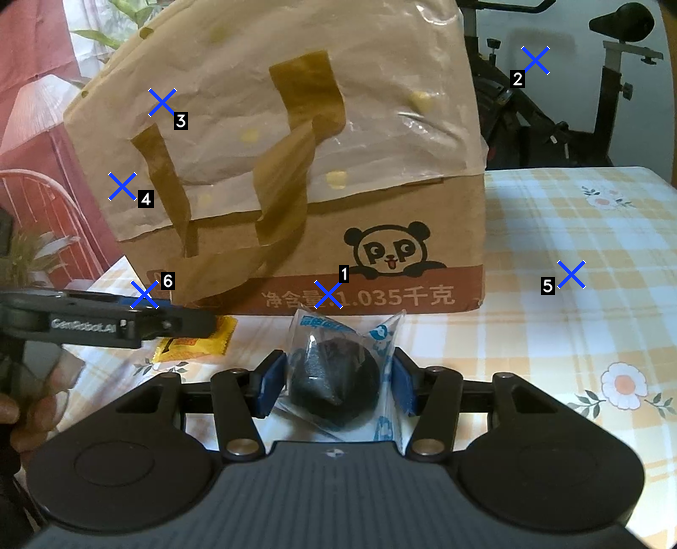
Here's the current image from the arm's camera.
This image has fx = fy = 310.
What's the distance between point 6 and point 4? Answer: 190 millimeters
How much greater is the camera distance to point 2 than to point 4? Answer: 679 millimeters
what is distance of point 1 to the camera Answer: 204 millimeters
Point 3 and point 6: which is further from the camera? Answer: Point 6
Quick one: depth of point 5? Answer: 176 millimeters
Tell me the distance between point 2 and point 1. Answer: 1410 millimeters
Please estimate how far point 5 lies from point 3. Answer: 286 millimeters
